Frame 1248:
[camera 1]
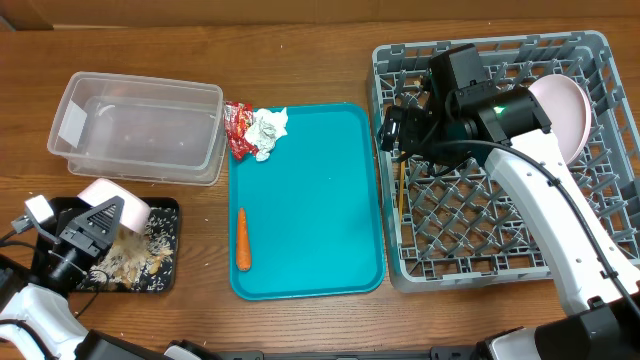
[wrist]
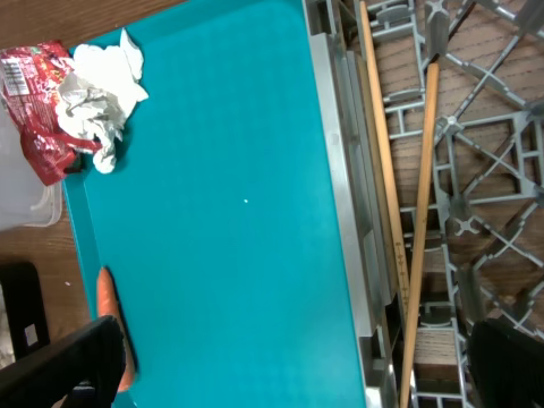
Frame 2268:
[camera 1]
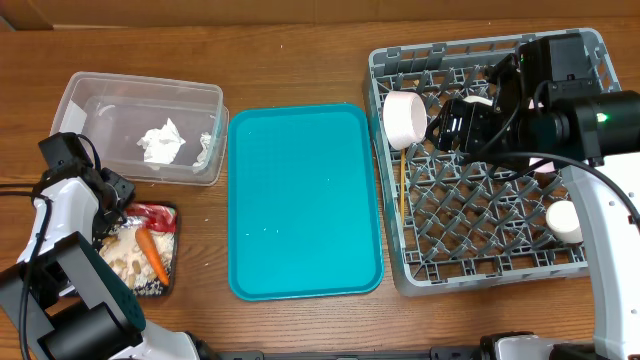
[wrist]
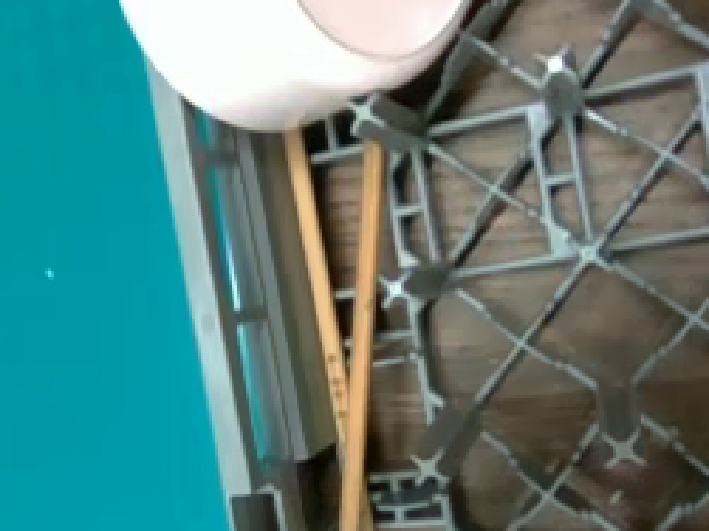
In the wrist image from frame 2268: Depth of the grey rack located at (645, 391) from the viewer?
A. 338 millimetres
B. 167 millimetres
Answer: A. 338 millimetres
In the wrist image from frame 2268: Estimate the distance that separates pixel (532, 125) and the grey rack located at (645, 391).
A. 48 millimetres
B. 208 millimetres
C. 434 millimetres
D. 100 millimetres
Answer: D. 100 millimetres
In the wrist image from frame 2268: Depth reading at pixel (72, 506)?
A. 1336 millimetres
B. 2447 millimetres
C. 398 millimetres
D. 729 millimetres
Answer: C. 398 millimetres
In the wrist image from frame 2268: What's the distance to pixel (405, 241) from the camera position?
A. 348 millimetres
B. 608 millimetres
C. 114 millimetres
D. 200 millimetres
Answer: A. 348 millimetres
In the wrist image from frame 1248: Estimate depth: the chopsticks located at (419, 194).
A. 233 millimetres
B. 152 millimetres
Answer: A. 233 millimetres
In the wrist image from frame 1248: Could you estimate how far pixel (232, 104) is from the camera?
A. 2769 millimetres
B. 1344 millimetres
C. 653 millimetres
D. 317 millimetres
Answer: D. 317 millimetres
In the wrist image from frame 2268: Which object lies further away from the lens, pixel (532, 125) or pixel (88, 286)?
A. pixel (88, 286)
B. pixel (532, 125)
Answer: A. pixel (88, 286)
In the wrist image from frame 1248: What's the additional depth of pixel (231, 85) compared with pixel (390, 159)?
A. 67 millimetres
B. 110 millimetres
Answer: A. 67 millimetres
